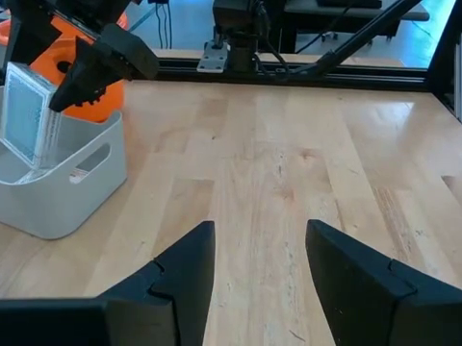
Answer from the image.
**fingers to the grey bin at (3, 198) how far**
~0.267 m

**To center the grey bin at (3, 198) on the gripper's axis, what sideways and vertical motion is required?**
0.211 m left / 0.056 m down

